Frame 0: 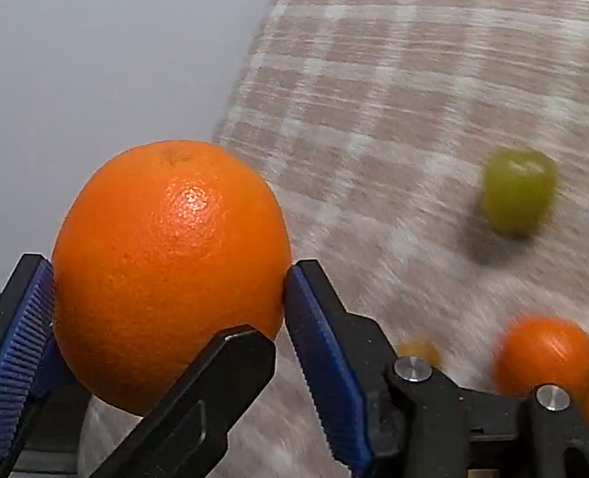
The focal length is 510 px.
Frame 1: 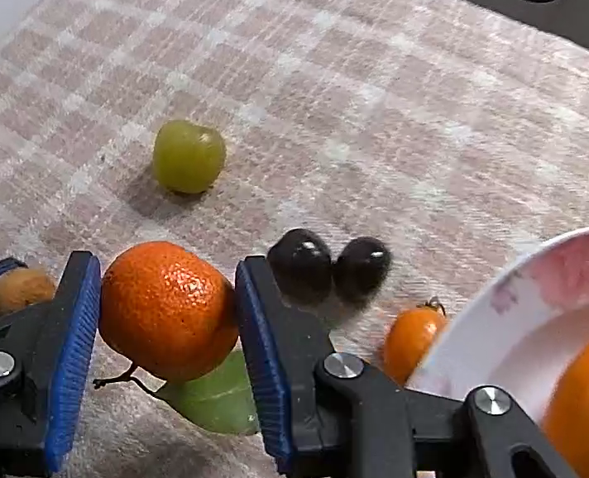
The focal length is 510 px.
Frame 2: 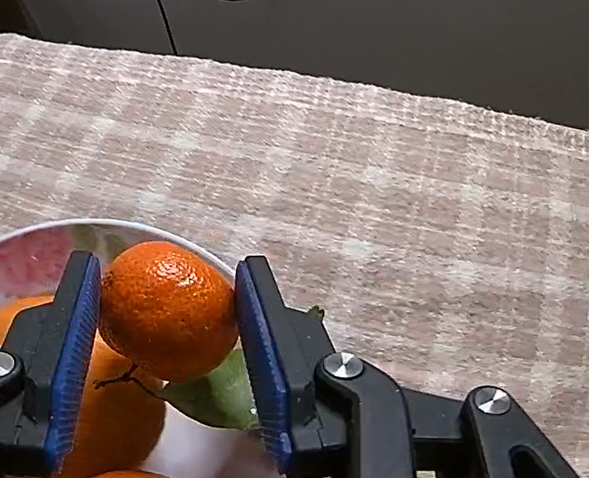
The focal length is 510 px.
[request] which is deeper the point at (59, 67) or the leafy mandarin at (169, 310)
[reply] the point at (59, 67)
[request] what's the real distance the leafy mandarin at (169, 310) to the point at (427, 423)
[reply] roughly 62 mm
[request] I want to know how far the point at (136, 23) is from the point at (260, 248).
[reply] roughly 506 mm
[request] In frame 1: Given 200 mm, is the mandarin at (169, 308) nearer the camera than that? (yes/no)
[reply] yes
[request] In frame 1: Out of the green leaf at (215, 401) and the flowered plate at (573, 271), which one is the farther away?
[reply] the flowered plate
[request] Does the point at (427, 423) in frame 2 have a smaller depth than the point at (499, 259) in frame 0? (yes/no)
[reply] yes
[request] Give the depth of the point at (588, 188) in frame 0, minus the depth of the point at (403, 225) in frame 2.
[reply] -48 mm
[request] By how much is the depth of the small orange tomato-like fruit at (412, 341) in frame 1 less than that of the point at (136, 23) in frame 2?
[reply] 424 mm
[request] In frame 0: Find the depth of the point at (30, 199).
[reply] roughly 271 mm
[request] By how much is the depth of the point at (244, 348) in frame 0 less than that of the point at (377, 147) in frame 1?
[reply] 125 mm
